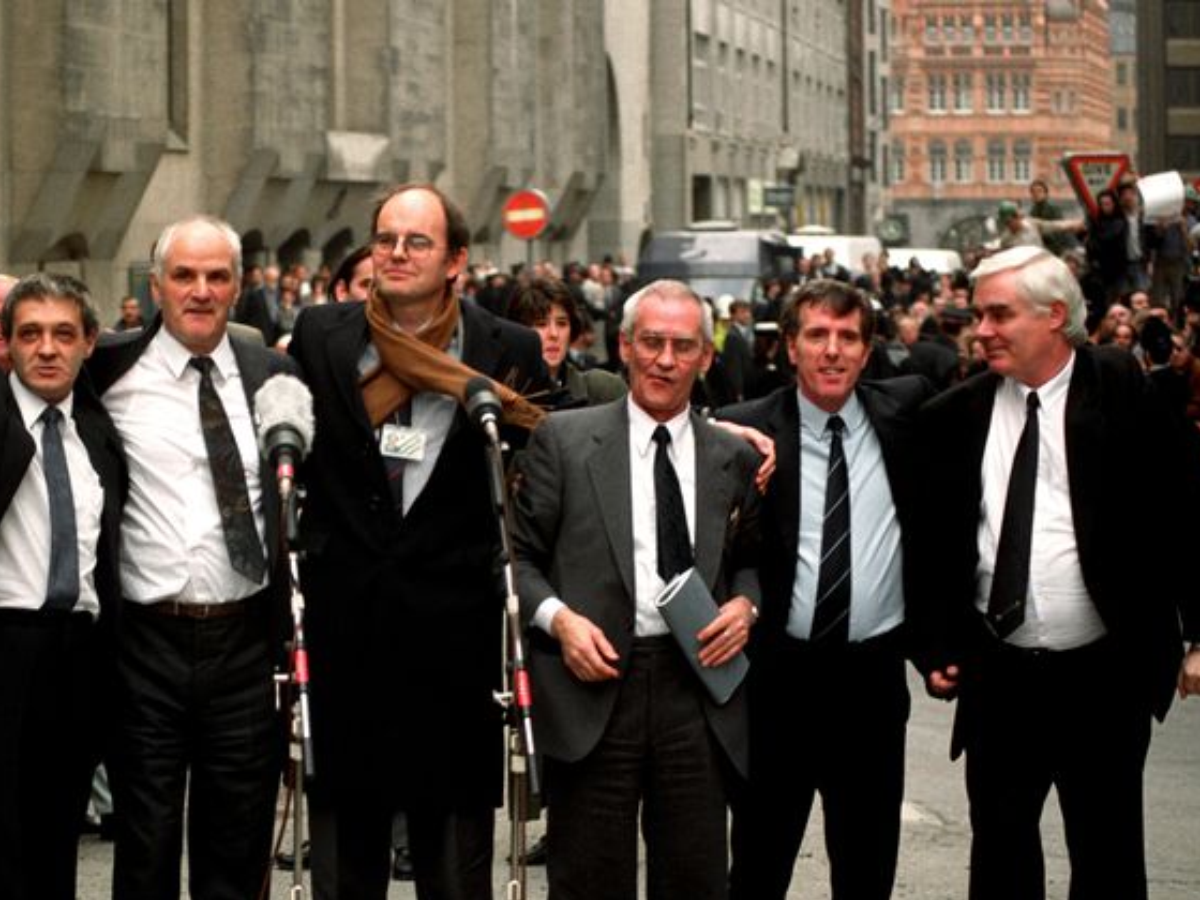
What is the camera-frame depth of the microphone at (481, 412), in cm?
705.5
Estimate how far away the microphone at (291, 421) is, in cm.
711.3
